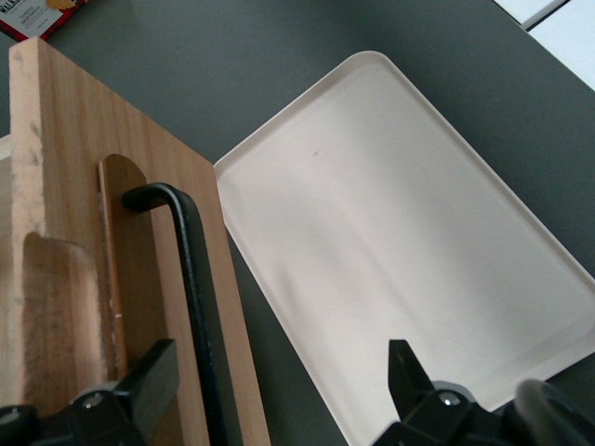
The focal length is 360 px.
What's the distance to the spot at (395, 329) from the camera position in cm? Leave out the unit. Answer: 36.1
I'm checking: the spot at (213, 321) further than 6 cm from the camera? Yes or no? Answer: yes
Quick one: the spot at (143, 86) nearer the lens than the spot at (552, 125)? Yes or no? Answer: no
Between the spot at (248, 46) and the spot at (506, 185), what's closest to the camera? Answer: spot at (506, 185)
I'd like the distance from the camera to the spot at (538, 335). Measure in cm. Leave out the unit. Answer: 32.3
